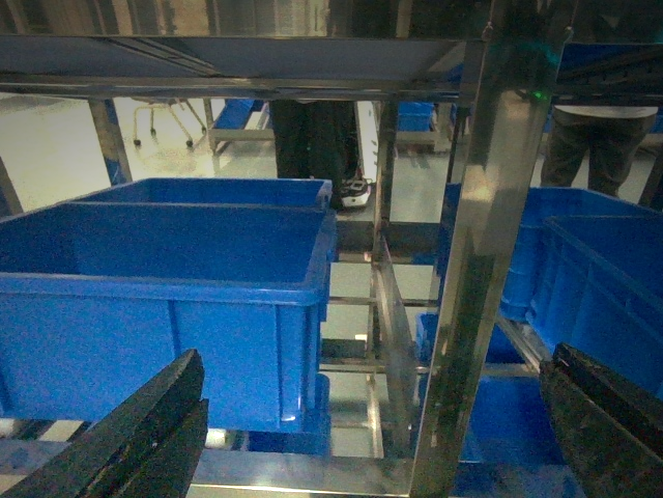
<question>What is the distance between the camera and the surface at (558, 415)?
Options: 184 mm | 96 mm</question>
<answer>96 mm</answer>
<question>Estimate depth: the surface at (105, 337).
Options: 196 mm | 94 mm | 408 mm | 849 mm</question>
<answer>408 mm</answer>
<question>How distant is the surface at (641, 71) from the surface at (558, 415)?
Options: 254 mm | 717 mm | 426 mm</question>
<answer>426 mm</answer>
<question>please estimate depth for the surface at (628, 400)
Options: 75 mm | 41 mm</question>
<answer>75 mm</answer>
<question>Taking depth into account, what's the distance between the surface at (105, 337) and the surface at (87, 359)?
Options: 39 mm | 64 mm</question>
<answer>39 mm</answer>
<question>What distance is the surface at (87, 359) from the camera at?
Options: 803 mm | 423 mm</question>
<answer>423 mm</answer>
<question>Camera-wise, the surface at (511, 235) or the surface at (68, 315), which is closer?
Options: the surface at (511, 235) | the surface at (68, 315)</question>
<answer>the surface at (511, 235)</answer>
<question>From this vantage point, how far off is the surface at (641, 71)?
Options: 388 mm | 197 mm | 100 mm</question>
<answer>388 mm</answer>
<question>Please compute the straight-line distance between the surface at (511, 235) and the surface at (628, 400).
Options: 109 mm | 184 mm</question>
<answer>184 mm</answer>
